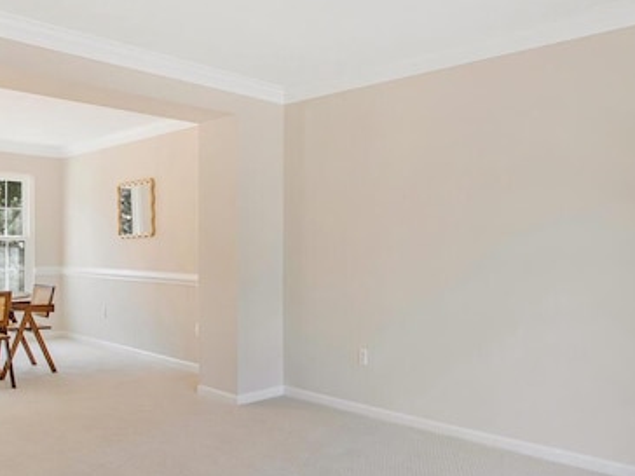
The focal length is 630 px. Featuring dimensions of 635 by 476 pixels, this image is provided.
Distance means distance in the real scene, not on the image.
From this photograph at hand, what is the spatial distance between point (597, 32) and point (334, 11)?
4.51ft

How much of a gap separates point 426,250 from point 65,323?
211 inches

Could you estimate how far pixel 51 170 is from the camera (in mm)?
7656

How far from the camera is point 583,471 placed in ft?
11.0

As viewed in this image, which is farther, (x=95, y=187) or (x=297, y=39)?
(x=95, y=187)

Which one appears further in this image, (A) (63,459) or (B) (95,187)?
(B) (95,187)

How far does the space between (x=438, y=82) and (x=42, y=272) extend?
5658 millimetres

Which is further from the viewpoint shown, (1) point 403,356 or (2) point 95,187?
(2) point 95,187

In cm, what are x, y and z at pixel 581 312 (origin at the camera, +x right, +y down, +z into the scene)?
(140, 40, 341)

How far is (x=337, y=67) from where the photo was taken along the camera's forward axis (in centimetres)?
427

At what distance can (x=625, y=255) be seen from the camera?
328 centimetres

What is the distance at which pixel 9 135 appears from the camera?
6.80m

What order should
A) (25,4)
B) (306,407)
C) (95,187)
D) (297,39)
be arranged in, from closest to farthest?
(25,4)
(297,39)
(306,407)
(95,187)

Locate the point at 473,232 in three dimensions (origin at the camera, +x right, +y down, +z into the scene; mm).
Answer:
(931, -31, 3827)

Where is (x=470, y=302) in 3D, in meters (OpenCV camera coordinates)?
(0.91, 0.39, 3.84)

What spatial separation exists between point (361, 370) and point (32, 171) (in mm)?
5190

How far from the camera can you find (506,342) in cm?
368

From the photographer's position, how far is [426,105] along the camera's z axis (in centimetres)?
406

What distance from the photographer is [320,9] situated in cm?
325

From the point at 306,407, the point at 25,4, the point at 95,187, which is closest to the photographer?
the point at 25,4

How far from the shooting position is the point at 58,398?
15.3ft

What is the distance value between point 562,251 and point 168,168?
3.95m

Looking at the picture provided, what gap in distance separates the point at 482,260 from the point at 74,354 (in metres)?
4.60
